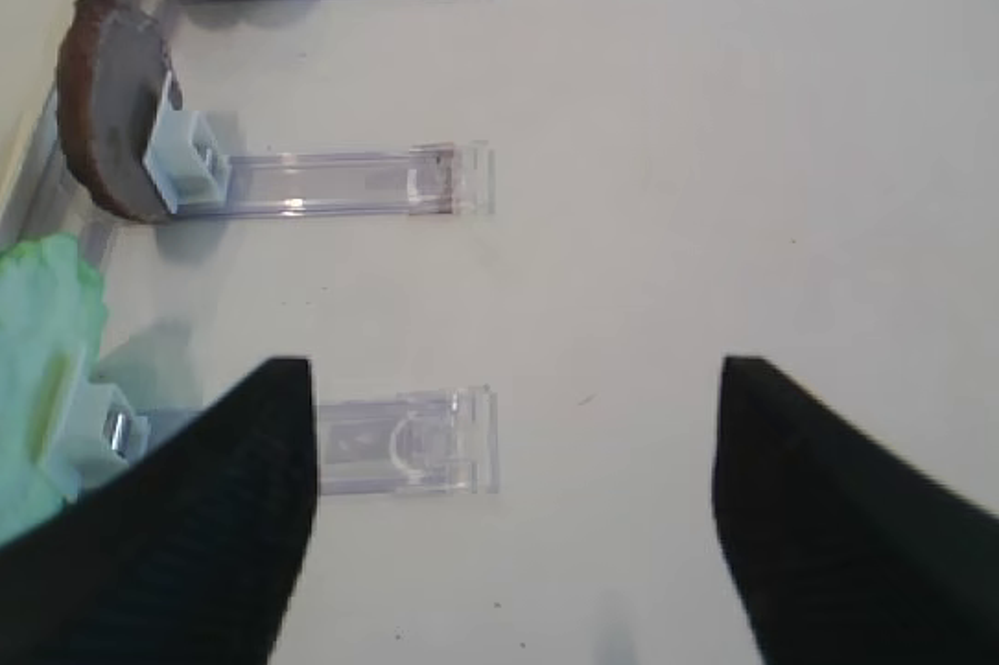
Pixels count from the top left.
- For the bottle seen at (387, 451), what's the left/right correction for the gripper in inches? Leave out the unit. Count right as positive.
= not found
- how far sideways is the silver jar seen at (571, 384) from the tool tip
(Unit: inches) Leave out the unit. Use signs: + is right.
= no silver jar in view
